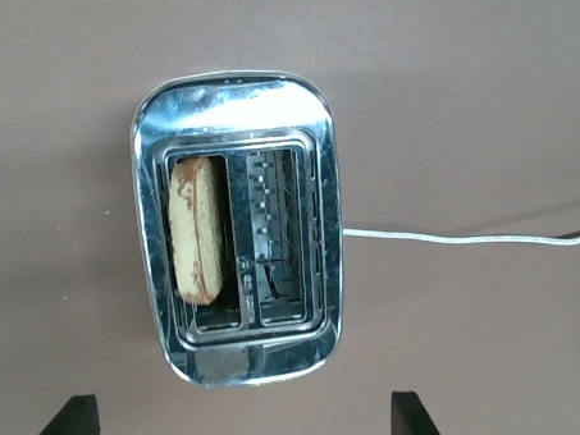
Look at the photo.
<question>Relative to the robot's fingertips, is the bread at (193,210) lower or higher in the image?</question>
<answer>higher</answer>
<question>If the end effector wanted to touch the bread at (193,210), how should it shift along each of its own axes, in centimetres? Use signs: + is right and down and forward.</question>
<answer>(-4.6, -4.7, 18.6)</answer>
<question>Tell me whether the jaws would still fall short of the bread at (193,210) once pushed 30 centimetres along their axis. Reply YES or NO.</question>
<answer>NO</answer>
